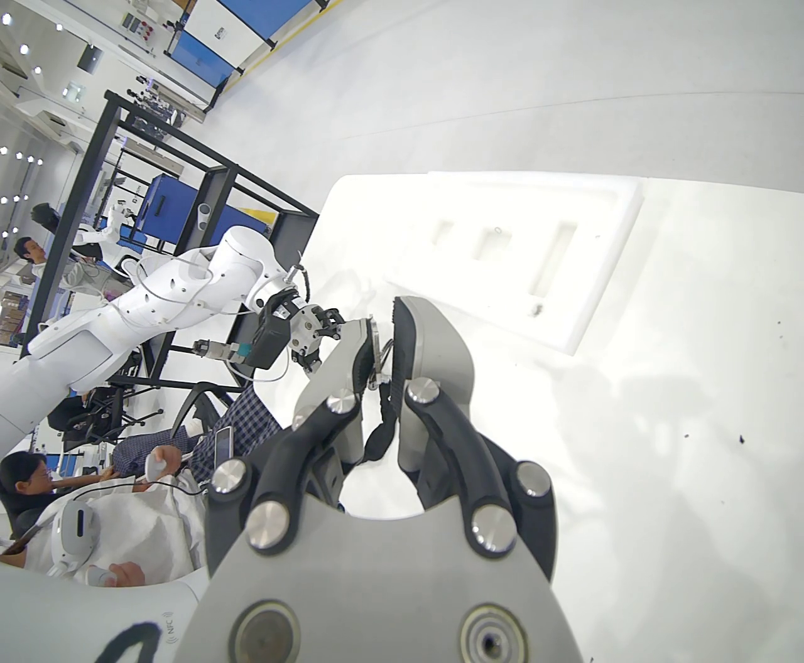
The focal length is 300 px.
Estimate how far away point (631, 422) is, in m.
0.297
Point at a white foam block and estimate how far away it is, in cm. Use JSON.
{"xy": [523, 252], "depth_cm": 38.4}
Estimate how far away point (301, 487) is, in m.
0.067
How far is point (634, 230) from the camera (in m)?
0.332
